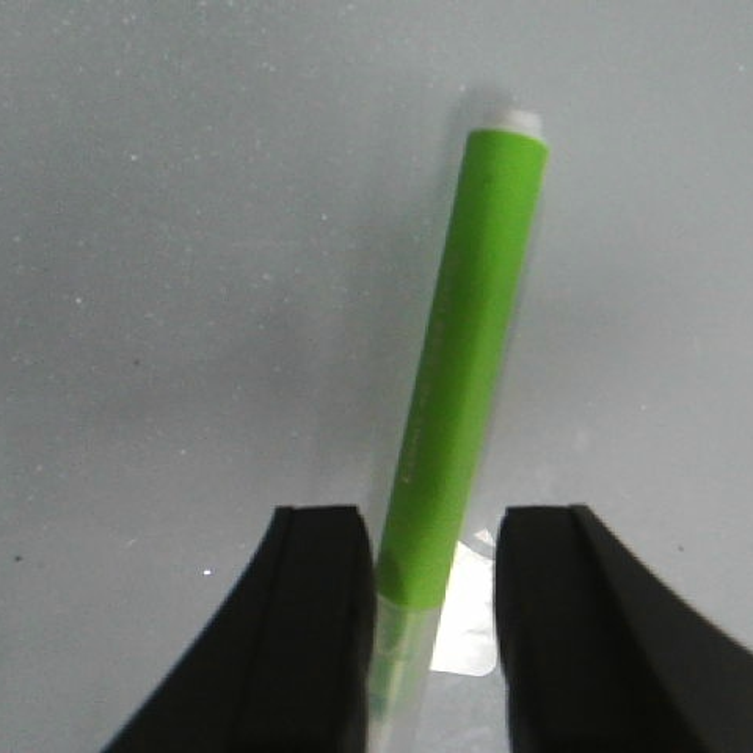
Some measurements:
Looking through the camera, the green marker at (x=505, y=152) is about 14.3 centimeters away.
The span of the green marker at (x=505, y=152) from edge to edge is 1.5 centimeters.
